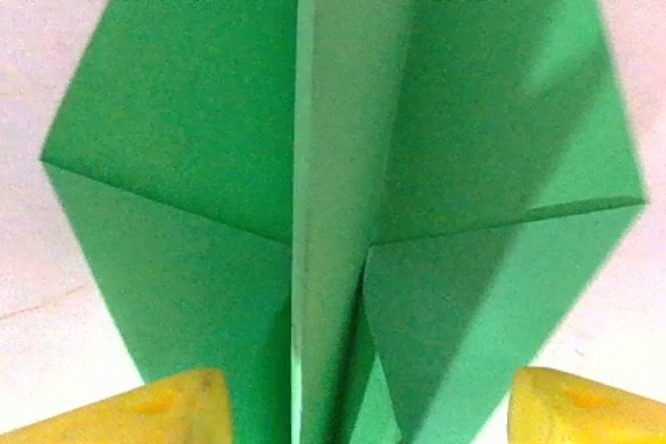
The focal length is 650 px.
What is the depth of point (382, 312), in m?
0.123
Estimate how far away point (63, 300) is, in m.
0.135
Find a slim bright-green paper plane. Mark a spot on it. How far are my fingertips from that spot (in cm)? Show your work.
Where the fingertips would meet: pixel (368, 401), depth ≈ 9.4 cm
Slim bright-green paper plane: pixel (419, 179), depth ≈ 12.9 cm
Forward = object depth − fingertip depth = 12.9 − 9.4 = 3.5 cm
Right of the fingertips ≈ 1.1 cm
Down from the fingertips ≈ -3.1 cm
Distance = √(forward² + right² + down²) = √(3.5² + 1.1² + (-3.1)²) = 4.8 cm
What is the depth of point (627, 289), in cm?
13.7
